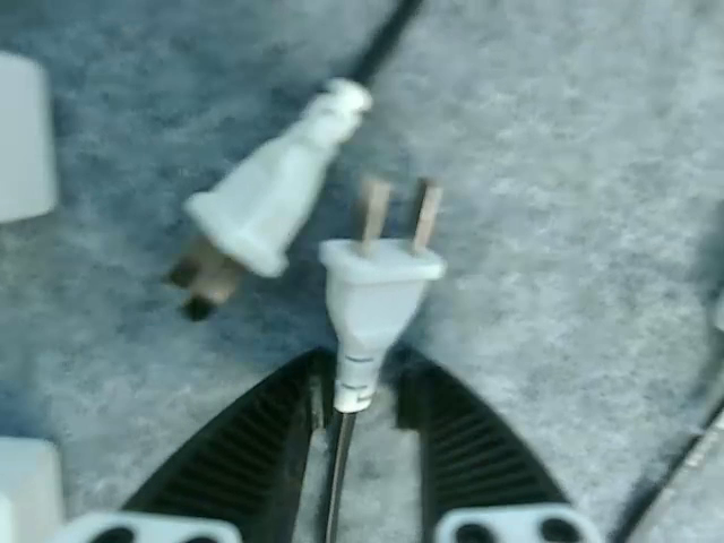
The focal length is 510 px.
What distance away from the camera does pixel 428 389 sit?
0.358 feet

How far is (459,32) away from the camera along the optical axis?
10.6 cm

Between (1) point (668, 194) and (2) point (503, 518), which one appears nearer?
(2) point (503, 518)

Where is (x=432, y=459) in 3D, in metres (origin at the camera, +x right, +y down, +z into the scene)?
(0.010, 0.033, 0.090)

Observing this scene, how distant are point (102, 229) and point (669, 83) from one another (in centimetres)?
12.7

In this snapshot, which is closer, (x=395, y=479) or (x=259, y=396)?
(x=259, y=396)

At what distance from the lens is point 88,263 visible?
116 mm

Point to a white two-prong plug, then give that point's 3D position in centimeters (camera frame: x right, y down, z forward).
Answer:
(373,289), at (0.0, 0.3, 10.6)

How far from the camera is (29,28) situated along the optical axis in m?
0.102

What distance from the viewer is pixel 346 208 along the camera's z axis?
115 mm

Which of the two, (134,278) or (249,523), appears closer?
(249,523)

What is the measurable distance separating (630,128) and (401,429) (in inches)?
3.35

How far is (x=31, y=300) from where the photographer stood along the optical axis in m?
0.117

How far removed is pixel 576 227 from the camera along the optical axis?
11.7 cm

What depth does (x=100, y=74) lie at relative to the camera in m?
0.105

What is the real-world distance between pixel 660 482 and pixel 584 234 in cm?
7.1

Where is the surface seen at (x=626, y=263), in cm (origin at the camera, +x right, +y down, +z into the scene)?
(5.8, -0.2, 11.9)

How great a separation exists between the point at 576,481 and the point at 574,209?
0.235ft
